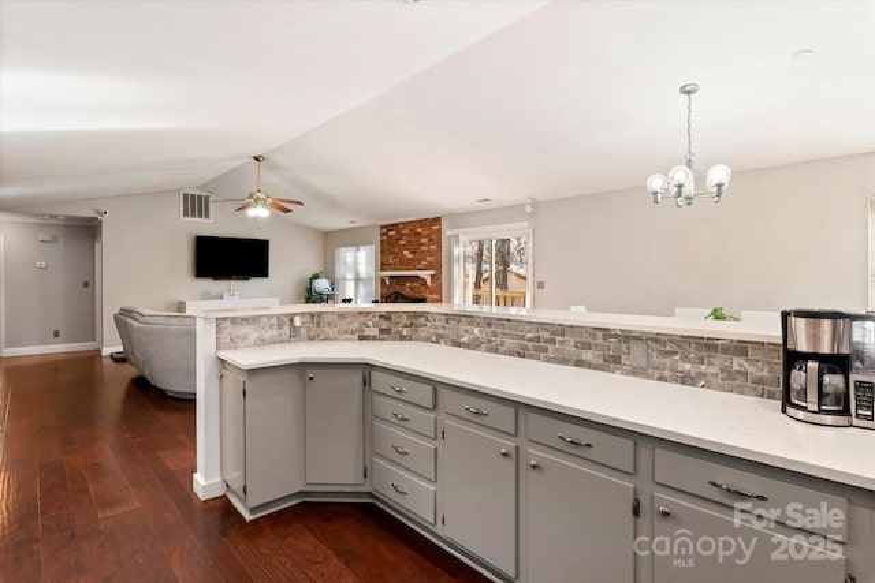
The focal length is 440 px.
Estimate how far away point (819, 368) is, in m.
1.47
